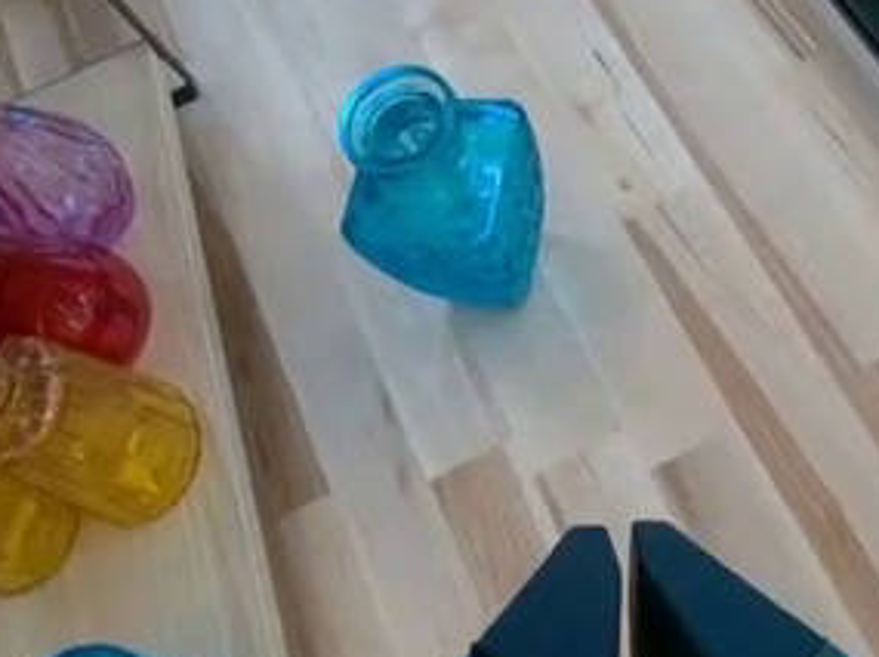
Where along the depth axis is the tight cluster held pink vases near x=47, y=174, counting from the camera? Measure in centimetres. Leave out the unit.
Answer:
43.9
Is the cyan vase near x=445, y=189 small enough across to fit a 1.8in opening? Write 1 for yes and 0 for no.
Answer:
0
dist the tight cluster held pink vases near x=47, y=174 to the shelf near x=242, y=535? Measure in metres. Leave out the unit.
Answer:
0.181
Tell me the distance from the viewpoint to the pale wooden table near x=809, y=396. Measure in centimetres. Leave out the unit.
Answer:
42.9
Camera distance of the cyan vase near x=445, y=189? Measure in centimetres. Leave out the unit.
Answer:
38.3
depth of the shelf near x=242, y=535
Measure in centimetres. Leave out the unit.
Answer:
42.7
